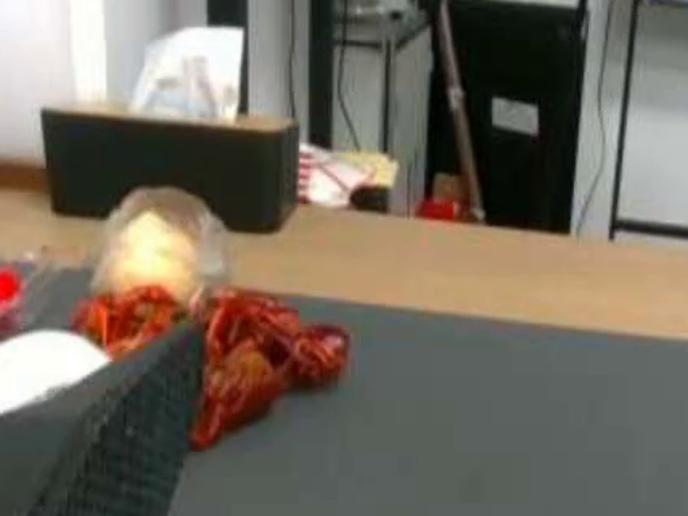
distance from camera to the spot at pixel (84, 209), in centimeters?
79 cm

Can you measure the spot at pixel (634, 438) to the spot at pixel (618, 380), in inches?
3 in

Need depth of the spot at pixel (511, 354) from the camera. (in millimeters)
536 mm

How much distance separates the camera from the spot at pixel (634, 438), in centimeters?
43 cm

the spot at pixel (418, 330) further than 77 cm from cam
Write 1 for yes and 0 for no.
0

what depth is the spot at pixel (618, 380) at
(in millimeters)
501 mm

